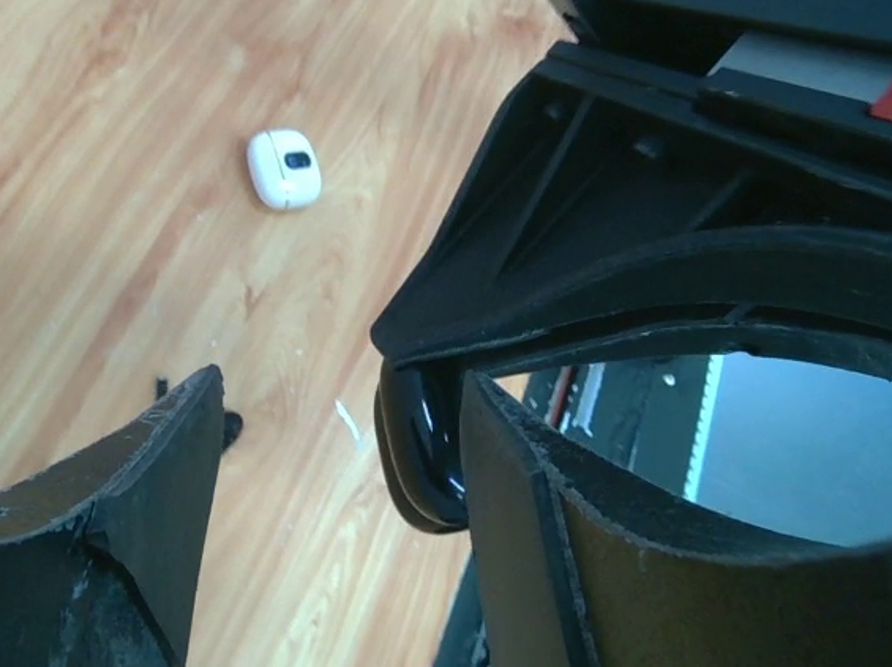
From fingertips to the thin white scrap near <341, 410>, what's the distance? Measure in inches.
roughly 11.6 inches
